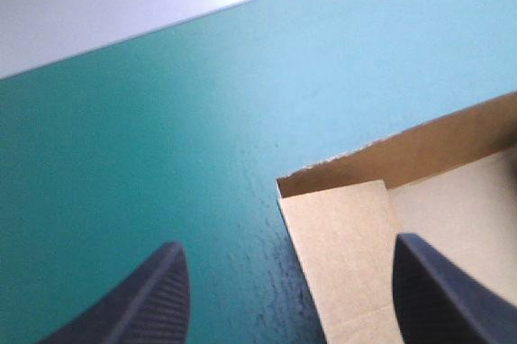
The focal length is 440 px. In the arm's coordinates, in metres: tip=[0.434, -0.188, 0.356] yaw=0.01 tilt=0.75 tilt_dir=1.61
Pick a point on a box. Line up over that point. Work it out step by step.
Box: pixel (453, 180)
Going straight down, the gripper lands at: (301, 315)
Gap right in the picture ≈ 0.148 m
Gap up in the picture ≈ 0.115 m
Picture right, in the arm's axes = (cos(yaw), sin(yaw)) = (cos(0.01), sin(0.01)) = (1.000, 0.010)
Picture up, in the arm's axes = (-sin(yaw), cos(yaw)) = (-0.010, 1.000)
Move = gap right × picture right + gap up × picture up = 0.148 × (1.000, 0.010) + 0.115 × (-0.010, 1.000) = (0.147, 0.116) m
Target = tip + move = (0.434, -0.188) + (0.147, 0.116) = (0.581, -0.072) m
Length of the move = √(0.147² + 0.116²) = 0.187 m
Lined up before moving (within 0.02 m)? 0.187 ≥ 0.02, so no
